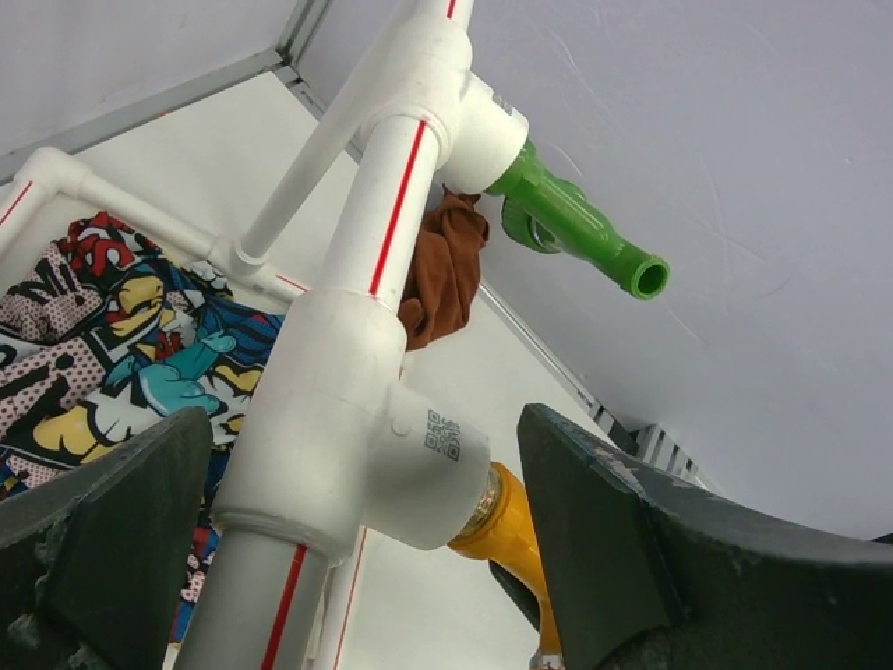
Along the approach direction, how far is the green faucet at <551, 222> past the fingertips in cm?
12.2

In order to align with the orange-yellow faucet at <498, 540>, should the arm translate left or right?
right

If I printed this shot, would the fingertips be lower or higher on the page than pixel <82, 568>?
higher

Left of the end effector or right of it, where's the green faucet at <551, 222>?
right

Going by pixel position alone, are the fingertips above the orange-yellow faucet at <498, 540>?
yes

